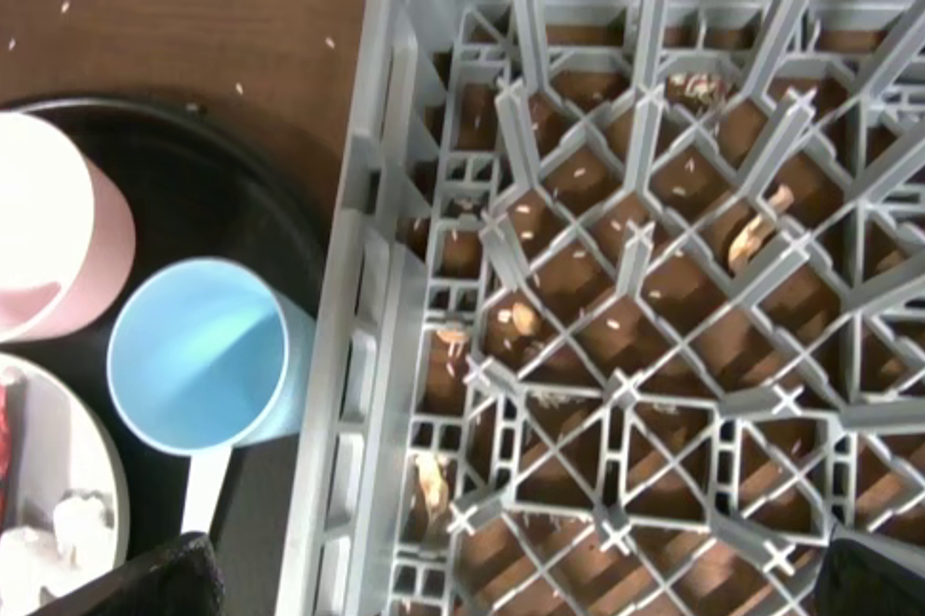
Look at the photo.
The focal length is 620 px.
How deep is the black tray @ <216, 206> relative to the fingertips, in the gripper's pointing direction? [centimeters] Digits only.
26.9
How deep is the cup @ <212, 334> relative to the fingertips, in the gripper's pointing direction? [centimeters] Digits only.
19.3
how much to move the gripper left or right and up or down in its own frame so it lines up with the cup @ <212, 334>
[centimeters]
left by 14.1, then down by 4.6
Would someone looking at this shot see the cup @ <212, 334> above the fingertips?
yes
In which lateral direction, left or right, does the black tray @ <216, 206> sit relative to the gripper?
left
